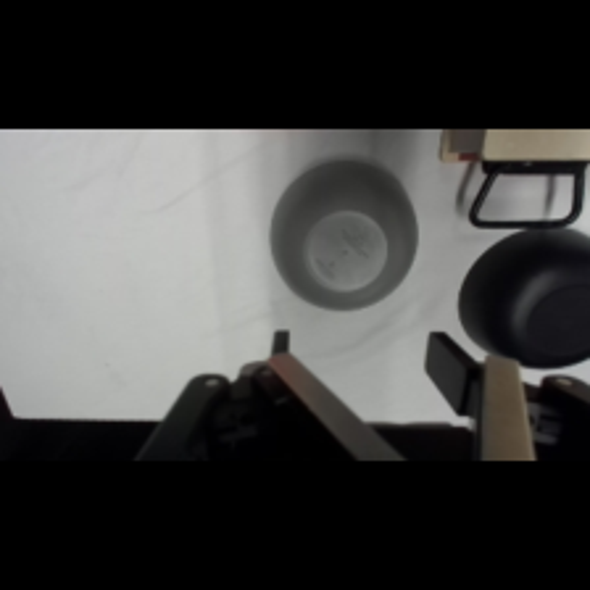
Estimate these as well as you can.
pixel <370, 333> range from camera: 42.9 centimeters
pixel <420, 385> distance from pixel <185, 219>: 38.7 centimeters
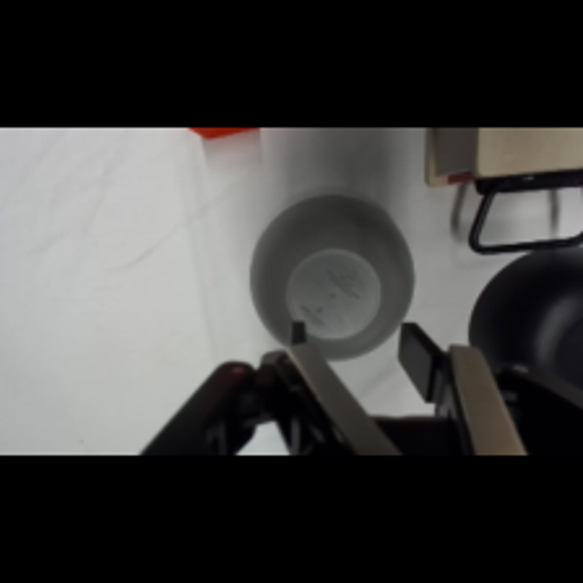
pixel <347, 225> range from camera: 28.7 centimeters
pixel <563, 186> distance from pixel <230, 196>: 30.0 centimeters
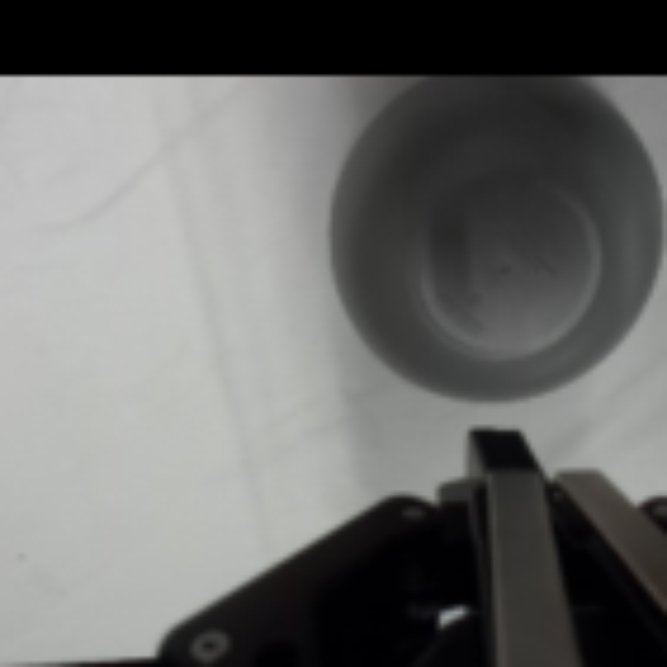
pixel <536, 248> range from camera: 24.8 centimeters
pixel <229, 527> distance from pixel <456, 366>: 21.2 centimeters
